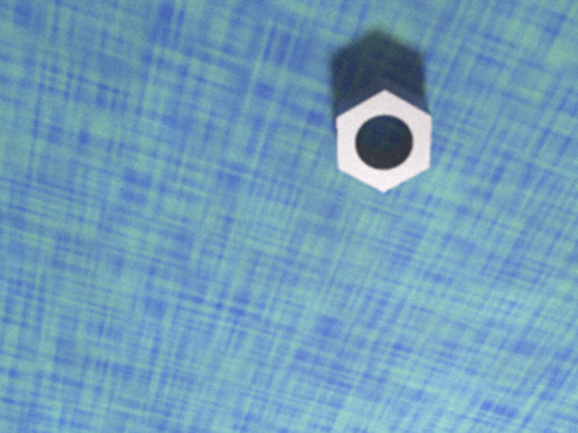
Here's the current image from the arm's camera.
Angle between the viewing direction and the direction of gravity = 27°
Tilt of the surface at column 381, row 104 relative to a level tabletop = 1°
